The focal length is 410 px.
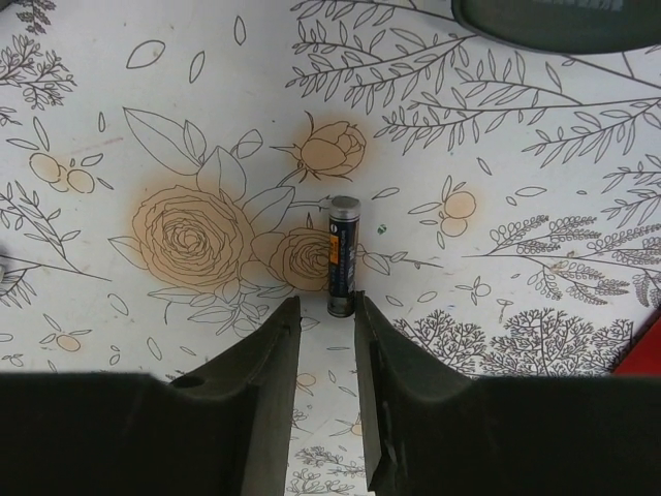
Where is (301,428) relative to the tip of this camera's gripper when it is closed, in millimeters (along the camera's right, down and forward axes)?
(-13, 64, 43)

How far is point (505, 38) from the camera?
0.271 feet

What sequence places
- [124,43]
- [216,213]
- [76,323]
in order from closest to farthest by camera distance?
[124,43]
[216,213]
[76,323]

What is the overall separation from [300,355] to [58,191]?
0.10 m

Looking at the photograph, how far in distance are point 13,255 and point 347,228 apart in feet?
0.39

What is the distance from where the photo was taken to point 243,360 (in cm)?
8.6

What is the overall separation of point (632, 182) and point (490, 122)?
0.168ft

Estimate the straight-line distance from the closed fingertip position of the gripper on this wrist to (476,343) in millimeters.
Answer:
63

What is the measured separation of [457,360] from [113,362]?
14.3 cm

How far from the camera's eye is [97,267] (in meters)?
0.14

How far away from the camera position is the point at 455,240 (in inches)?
5.35

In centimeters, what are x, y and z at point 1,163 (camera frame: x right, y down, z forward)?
(-10.0, -2.7, 12.2)

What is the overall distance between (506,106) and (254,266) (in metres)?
0.09

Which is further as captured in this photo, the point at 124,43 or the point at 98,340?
the point at 98,340

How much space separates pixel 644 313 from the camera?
0.15 meters

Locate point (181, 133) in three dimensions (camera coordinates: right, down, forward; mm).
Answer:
(-43, -34, 117)

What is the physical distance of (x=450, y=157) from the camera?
12.1 cm

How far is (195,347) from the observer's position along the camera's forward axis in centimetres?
16.4

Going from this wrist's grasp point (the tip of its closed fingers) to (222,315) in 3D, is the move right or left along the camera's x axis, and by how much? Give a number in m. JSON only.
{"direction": "left", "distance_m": 0.040}

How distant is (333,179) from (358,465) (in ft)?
0.52

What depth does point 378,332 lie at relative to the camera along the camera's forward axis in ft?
0.34

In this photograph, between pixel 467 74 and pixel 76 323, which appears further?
pixel 76 323

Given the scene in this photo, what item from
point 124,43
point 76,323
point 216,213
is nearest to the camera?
point 124,43

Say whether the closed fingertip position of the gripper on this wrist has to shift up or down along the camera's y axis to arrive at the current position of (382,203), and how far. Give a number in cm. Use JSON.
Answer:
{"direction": "up", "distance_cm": 3.5}

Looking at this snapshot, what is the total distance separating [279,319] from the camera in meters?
0.12

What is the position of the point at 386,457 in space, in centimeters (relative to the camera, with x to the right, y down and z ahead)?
(0.8, 3.1, 6.0)

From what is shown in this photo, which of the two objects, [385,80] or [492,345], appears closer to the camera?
[385,80]
